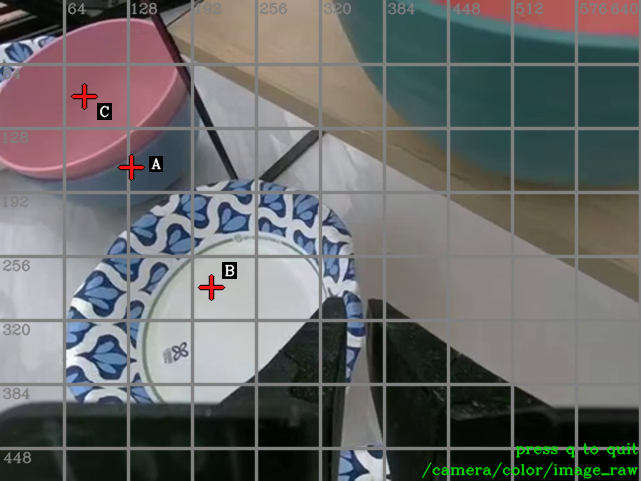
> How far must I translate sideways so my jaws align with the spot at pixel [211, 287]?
87 millimetres to the left
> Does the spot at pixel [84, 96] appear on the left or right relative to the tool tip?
Left
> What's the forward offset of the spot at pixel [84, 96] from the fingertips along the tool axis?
291 millimetres
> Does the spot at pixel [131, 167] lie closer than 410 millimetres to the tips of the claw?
Yes
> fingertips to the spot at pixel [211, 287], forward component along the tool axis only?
179 millimetres
